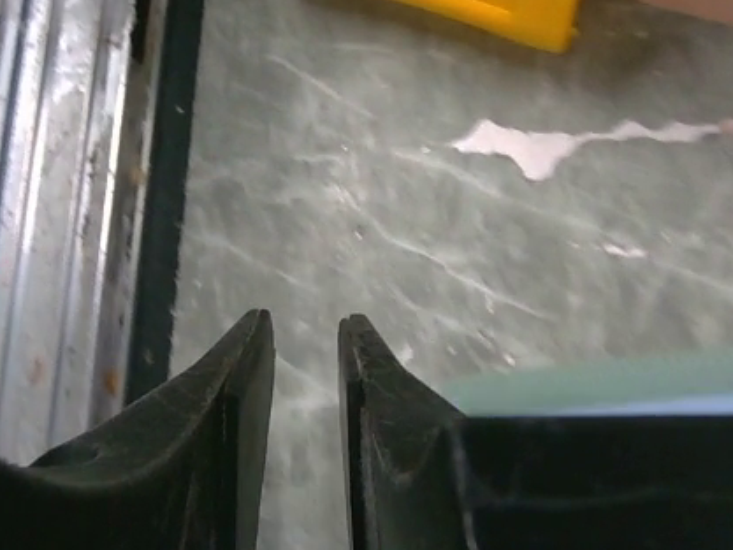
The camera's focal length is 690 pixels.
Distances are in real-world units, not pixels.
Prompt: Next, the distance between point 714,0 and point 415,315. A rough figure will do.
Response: roughly 0.13 m

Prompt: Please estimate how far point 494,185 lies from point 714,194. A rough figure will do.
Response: roughly 0.06 m

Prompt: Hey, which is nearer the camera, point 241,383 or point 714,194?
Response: point 241,383

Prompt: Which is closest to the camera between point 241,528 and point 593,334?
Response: point 241,528

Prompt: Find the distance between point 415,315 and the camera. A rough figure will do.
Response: roughly 0.23 m

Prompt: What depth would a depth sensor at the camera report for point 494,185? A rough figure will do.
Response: roughly 0.22 m

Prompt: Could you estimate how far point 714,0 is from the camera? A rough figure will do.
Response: roughly 0.19 m

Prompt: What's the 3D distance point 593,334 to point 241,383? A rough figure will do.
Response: roughly 0.14 m

